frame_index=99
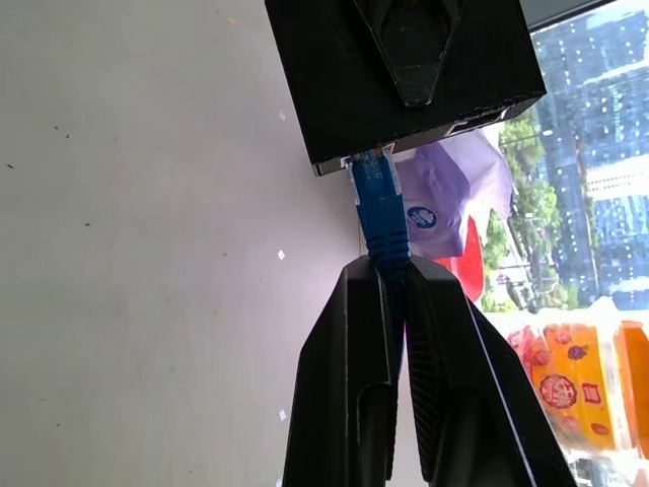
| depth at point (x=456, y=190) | 33 centimetres |
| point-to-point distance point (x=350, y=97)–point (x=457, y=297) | 5 centimetres |
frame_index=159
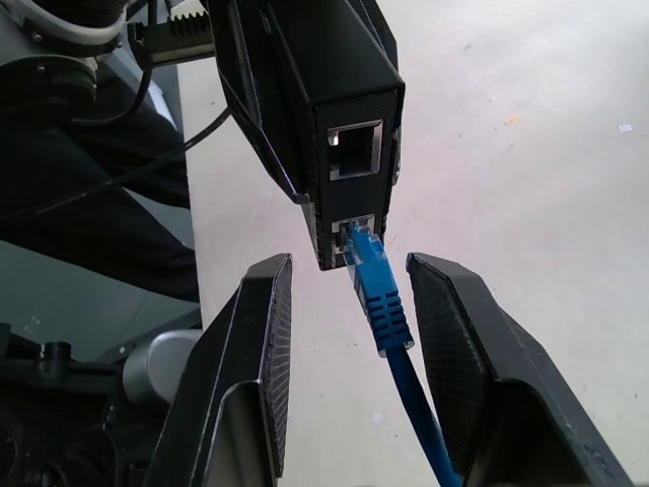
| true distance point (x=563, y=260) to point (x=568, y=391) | 18 centimetres |
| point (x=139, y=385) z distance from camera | 35 centimetres |
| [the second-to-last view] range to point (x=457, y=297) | 7 centimetres |
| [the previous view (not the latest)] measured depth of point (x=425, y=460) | 7 centimetres |
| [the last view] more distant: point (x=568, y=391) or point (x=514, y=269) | point (x=514, y=269) |
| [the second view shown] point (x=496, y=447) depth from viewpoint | 6 centimetres |
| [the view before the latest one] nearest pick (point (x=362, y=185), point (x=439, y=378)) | point (x=439, y=378) |
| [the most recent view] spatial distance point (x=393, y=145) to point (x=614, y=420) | 17 centimetres |
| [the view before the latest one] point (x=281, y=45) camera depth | 9 centimetres |
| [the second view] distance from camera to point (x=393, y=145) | 9 centimetres |
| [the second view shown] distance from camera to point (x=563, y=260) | 21 centimetres |
